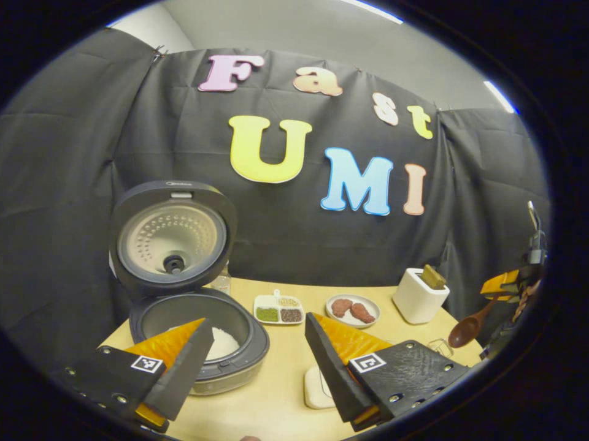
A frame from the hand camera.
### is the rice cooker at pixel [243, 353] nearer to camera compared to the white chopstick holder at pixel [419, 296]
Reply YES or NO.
YES.

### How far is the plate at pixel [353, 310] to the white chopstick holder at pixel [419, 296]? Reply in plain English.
Best guess: 26.4 centimetres.

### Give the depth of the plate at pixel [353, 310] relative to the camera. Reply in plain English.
Somewhere near 61.6 centimetres.

